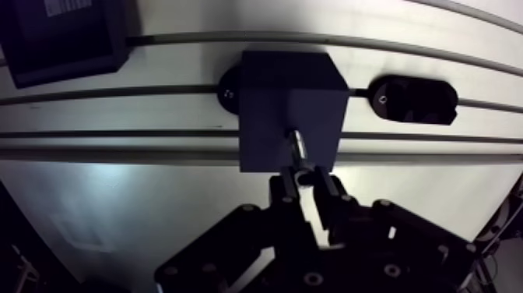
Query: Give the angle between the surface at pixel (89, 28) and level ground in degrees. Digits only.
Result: 3
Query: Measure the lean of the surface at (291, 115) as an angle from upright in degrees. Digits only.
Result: 89
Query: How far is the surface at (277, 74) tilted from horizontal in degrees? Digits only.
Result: 86
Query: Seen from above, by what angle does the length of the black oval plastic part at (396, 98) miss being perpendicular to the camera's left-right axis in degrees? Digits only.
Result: 80
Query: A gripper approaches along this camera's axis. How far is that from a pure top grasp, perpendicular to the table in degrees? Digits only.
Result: 36
